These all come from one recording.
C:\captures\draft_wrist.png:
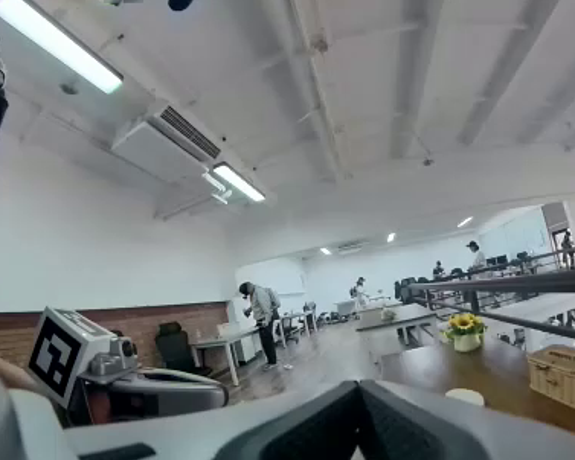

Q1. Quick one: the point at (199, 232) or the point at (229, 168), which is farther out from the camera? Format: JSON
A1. {"result": "point at (199, 232)"}

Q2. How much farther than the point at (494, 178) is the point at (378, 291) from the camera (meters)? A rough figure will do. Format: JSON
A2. {"result_m": 1.8}

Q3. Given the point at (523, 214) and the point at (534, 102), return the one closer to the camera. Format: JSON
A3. {"result": "point at (534, 102)"}

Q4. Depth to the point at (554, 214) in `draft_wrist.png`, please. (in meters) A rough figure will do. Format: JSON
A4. {"result_m": 2.9}

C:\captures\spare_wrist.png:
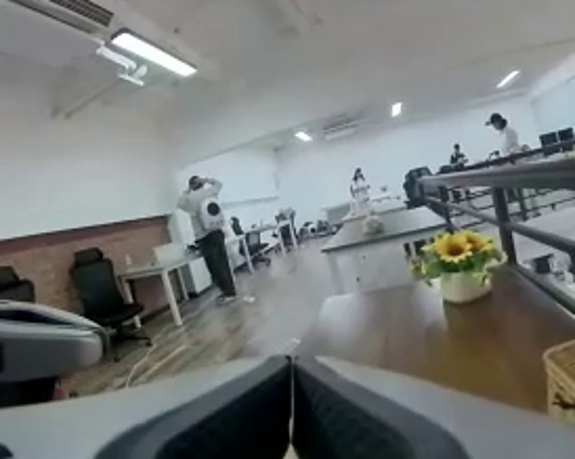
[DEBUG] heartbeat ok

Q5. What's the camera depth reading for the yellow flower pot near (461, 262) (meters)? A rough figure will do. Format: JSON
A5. {"result_m": 0.7}

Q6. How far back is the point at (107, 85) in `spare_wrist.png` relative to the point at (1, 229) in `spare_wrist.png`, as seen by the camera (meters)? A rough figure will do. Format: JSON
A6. {"result_m": 0.6}

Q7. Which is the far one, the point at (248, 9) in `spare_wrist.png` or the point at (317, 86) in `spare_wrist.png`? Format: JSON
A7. {"result": "point at (317, 86) in `spare_wrist.png`"}

